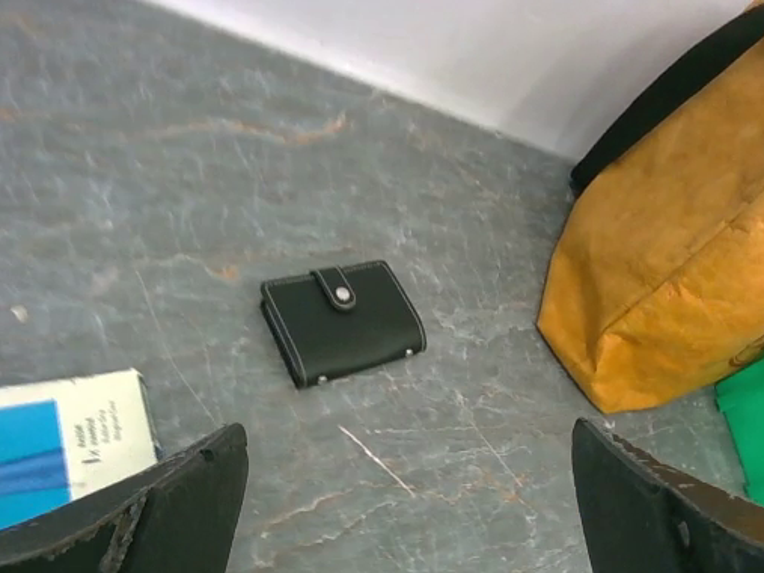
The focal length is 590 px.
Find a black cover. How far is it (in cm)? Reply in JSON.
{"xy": [341, 320], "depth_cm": 41.3}
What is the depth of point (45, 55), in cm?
43.5
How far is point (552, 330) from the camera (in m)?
0.511
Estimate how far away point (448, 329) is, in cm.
47.8
